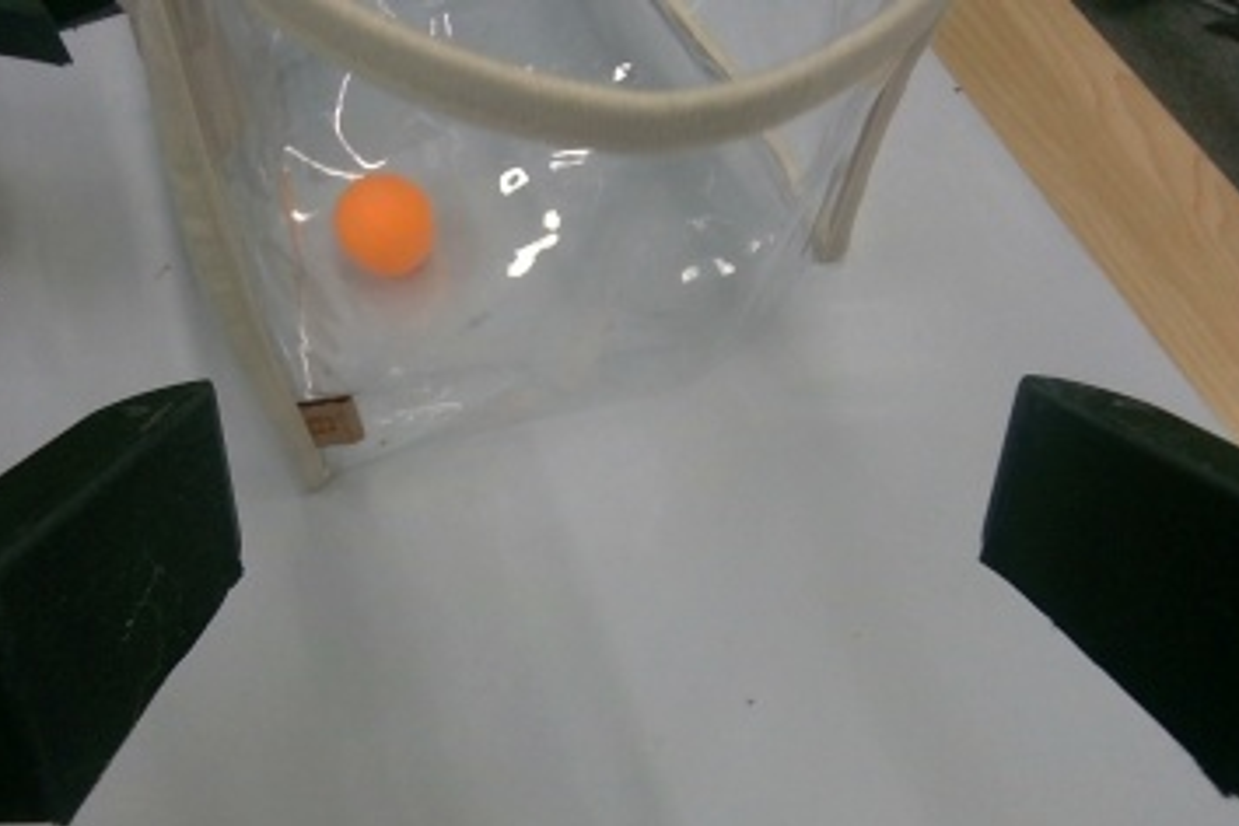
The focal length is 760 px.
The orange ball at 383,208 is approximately 4.2 cm in width.
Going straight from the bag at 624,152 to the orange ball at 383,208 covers 23.4 cm.
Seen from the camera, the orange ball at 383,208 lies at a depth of 31.5 cm.
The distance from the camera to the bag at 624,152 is 10.2 cm.
